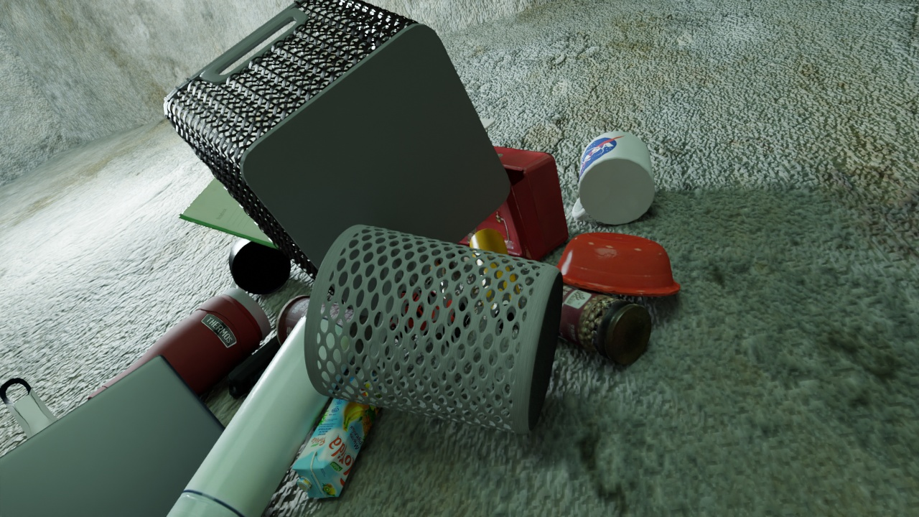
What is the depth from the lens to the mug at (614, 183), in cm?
85.0
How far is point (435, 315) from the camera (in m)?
0.709
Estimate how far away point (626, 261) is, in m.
0.643
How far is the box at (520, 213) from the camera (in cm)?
84.3
